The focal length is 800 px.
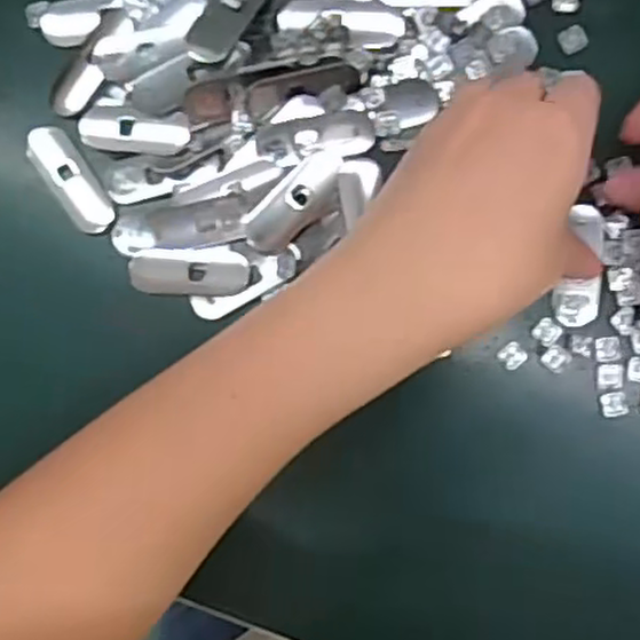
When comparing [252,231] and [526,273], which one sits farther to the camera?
[252,231]

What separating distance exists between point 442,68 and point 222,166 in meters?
0.101

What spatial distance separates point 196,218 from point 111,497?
0.410 ft

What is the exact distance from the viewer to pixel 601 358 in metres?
0.337

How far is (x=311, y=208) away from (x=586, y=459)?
158mm

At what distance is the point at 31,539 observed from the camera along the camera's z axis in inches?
11.02

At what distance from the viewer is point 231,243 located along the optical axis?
34.5cm

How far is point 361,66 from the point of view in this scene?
34.1cm

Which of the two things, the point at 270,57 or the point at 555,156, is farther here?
the point at 270,57

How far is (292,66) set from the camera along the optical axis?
0.336 m

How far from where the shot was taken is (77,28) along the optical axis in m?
0.354

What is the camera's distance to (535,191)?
26.4 centimetres

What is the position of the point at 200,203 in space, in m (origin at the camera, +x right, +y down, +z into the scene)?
(-0.050, -0.049, 0.342)

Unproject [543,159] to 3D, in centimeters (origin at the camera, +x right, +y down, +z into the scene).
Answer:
(7.2, -5.2, 26.5)

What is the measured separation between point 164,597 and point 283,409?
0.293 feet

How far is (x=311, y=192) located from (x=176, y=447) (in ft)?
0.406

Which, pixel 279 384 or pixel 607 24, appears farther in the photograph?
pixel 607 24

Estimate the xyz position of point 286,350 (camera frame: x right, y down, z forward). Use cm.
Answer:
(-1.1, 1.1, 27.2)

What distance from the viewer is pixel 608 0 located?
13.49 inches

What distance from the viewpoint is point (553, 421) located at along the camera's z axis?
34.0cm

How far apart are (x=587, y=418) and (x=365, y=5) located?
0.194 meters
